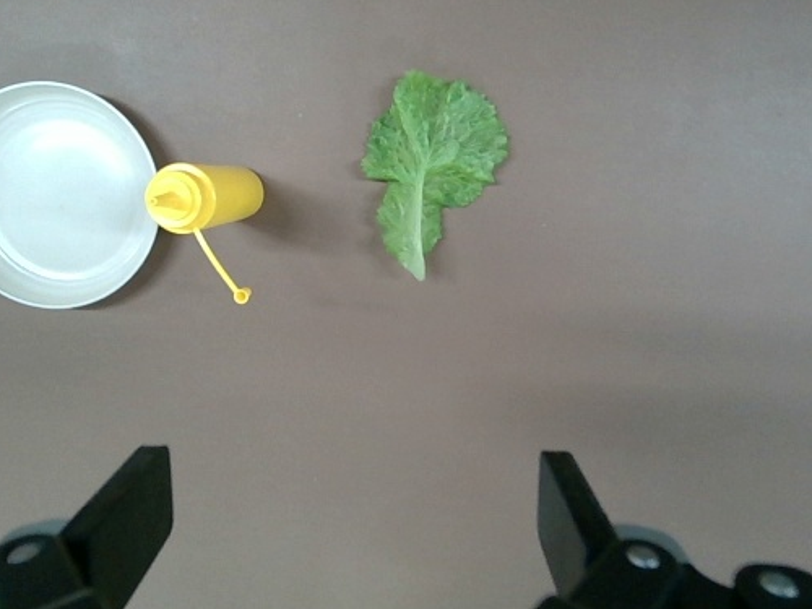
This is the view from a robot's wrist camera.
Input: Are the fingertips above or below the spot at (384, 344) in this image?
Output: Below
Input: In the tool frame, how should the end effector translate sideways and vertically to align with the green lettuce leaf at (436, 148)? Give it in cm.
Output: Right: 4.3 centimetres, up: 9.0 centimetres
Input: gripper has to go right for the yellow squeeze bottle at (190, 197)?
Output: No
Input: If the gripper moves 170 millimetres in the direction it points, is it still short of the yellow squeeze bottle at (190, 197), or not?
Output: Yes
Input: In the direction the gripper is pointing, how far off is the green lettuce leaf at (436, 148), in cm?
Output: Approx. 38.3 centimetres
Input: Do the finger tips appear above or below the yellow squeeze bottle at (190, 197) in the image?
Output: Below
